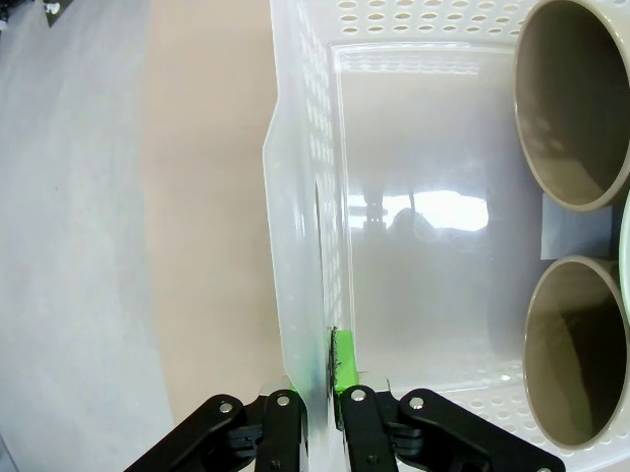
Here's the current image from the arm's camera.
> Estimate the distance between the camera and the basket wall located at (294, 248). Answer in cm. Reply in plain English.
The camera is separated from the basket wall located at (294, 248) by 11 centimetres.
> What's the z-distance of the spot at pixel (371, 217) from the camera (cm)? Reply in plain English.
Judging by eye, the spot at pixel (371, 217) is 21 centimetres from the camera.
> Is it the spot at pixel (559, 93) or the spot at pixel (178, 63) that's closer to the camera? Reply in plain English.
Between the spot at pixel (559, 93) and the spot at pixel (178, 63), the one closer to the camera is the spot at pixel (559, 93).
